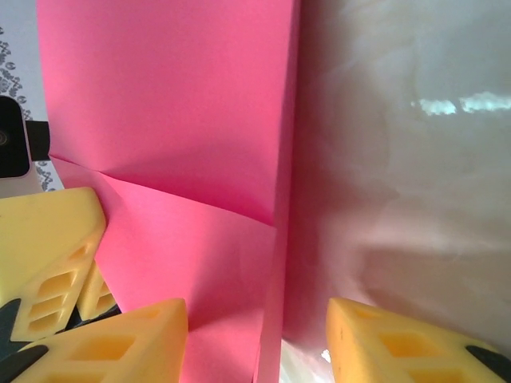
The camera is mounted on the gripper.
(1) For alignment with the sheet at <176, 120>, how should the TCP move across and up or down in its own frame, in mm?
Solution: left: 23, up: 53
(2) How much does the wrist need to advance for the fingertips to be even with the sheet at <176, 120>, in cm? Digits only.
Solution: 2.2
